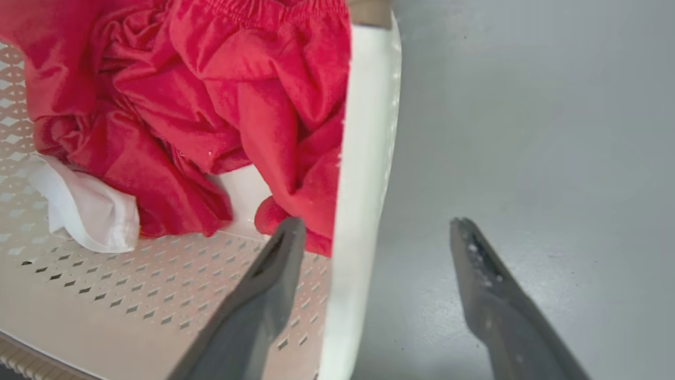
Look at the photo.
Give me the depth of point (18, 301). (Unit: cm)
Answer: 23.3 centimeters
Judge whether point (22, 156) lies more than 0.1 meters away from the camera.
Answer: Yes
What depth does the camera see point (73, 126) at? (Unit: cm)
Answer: 27.6 centimeters
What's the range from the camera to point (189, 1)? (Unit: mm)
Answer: 213 millimeters
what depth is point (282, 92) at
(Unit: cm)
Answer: 20.6 centimeters
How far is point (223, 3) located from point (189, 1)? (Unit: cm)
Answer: 1.9 centimeters
